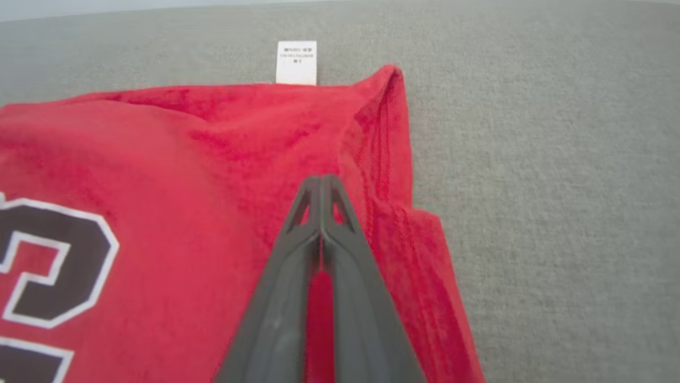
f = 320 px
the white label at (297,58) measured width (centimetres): 2.6
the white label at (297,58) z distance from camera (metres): 0.209
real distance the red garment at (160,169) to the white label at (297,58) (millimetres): 112
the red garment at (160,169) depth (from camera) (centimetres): 14.8
